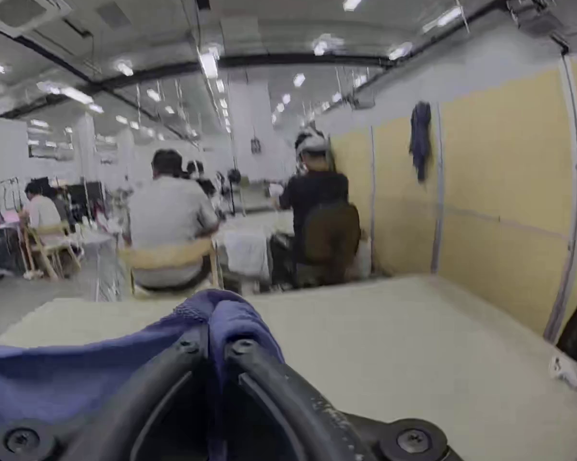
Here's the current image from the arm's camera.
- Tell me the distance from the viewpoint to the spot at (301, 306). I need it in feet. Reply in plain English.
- Roughly 3.6 feet from the viewpoint.
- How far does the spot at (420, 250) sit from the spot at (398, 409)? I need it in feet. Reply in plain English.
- Best guess: 5.1 feet.
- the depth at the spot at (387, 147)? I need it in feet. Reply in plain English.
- Around 7.3 feet.
